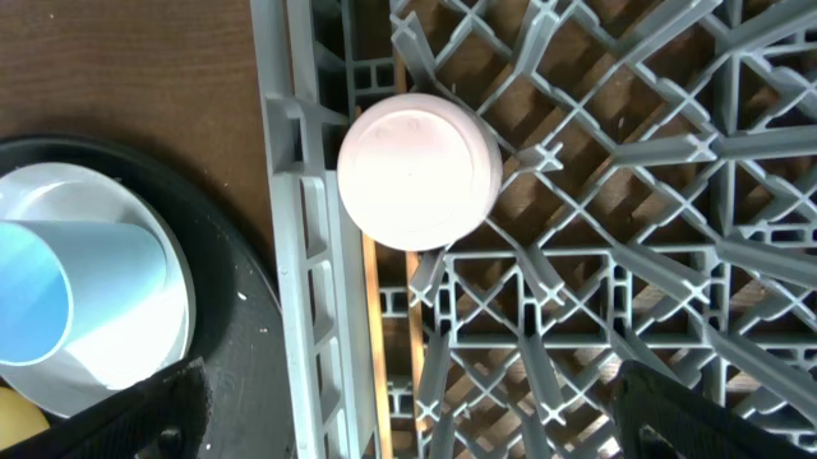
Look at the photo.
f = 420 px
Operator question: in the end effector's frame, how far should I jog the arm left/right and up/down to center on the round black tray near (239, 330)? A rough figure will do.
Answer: 12 centimetres left, 12 centimetres down
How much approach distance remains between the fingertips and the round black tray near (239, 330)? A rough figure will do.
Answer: ~16 centimetres
